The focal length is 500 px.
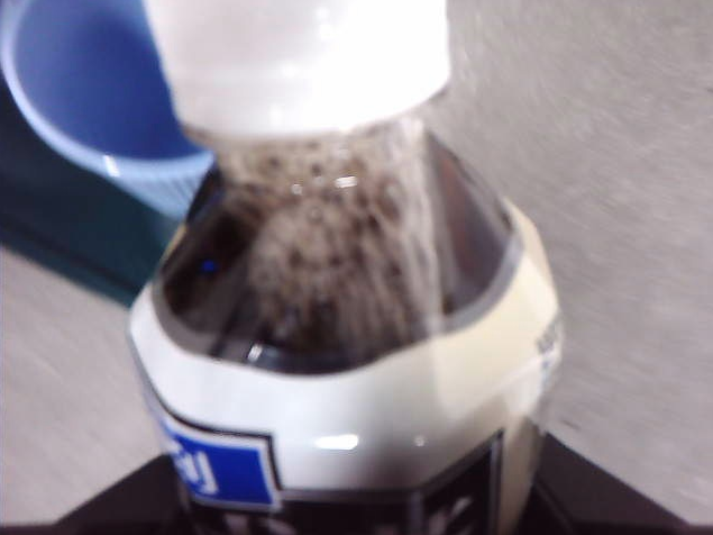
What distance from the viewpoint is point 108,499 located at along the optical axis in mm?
73

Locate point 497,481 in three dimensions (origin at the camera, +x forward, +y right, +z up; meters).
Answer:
(0.068, 0.019, -0.029)

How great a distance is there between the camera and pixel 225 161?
7.3cm

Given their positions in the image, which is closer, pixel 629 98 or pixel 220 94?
pixel 220 94

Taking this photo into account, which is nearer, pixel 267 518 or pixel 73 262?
pixel 267 518

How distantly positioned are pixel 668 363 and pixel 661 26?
22.3 cm

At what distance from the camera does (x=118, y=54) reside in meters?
0.191

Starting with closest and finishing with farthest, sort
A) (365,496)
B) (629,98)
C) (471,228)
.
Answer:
(365,496)
(471,228)
(629,98)

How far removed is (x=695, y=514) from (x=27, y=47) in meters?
0.395

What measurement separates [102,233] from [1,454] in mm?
107

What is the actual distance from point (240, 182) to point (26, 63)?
12.8 cm

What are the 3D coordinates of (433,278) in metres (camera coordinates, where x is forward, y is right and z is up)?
(0.063, 0.010, -0.001)

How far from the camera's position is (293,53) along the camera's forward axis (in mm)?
74

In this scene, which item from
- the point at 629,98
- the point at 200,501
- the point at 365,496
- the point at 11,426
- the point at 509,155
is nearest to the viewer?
the point at 365,496

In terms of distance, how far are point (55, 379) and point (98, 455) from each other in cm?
4.0

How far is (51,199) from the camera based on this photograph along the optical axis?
0.243m

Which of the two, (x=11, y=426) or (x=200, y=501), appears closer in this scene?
(x=200, y=501)

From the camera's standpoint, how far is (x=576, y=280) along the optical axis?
299 mm

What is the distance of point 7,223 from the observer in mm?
237

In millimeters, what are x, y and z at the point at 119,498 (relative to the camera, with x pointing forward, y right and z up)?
(73, -34, -33)

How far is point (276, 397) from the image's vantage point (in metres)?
0.050

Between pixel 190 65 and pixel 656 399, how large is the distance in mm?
318

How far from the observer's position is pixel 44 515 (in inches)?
8.94
